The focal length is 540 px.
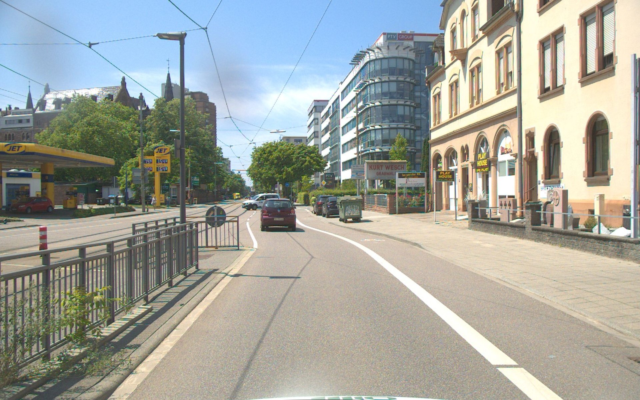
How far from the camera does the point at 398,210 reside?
3915cm

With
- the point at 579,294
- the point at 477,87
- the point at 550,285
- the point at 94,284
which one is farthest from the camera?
the point at 477,87

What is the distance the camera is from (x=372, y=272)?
1085cm

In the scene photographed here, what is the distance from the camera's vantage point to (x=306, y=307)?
24.1 feet

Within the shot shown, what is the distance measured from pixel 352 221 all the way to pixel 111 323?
25427 millimetres

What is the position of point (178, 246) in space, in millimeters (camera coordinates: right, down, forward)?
(-2621, 852, 9609)

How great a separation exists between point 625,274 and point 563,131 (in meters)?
11.8

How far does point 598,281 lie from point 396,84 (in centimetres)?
6770

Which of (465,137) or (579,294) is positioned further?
(465,137)

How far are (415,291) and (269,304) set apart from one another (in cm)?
252

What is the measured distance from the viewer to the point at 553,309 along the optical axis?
7.27m

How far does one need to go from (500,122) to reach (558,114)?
5.57 meters

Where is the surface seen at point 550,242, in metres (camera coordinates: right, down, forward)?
(6.20, 1.21, 14.81)

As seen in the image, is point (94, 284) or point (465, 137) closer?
point (94, 284)

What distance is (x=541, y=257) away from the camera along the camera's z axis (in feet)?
40.8

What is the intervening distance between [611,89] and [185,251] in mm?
14207

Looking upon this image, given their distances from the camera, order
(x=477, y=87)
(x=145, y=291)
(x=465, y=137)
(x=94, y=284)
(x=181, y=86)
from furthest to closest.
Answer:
(x=465, y=137), (x=477, y=87), (x=181, y=86), (x=145, y=291), (x=94, y=284)

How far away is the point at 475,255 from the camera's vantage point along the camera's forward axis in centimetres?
1367

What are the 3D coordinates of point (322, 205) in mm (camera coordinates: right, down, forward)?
(-271, 751, 46446)

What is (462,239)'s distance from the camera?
56.4 feet

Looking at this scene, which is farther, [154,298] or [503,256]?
[503,256]

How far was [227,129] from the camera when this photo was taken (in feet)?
188

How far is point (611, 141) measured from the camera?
56.0 feet
